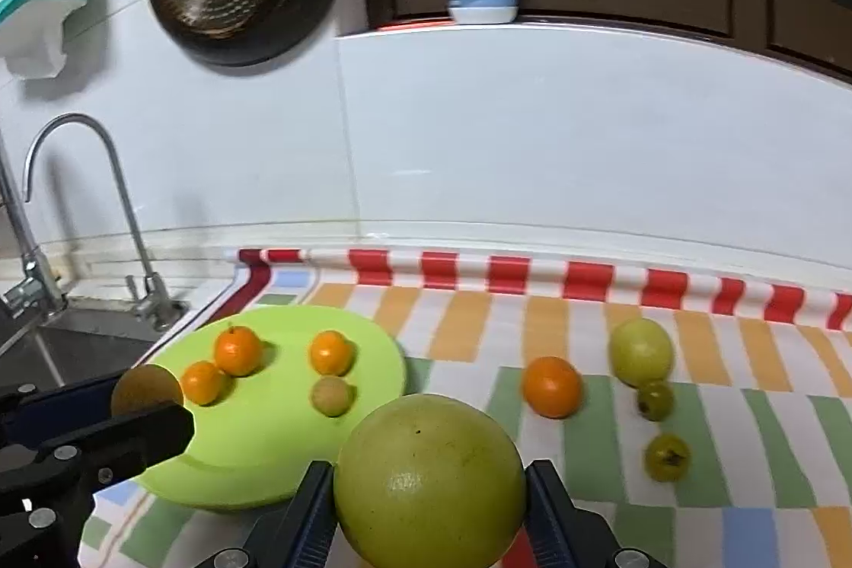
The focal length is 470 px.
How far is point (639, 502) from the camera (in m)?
0.24
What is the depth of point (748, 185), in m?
0.34
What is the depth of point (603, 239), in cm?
41.1
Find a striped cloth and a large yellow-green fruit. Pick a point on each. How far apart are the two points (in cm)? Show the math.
Striped cloth: at (767, 553), depth ≈ 19.8 cm
Large yellow-green fruit: at (429, 490), depth ≈ 9.6 cm
Offset in the image plane ≈ 21.2 cm
Depth offset = 19.8 - 9.6 = 10.2 cm
Straight-line distance = √(offset in the image plane² + depth offset²) = √(21.2² + 10.2²) = 23.5 cm
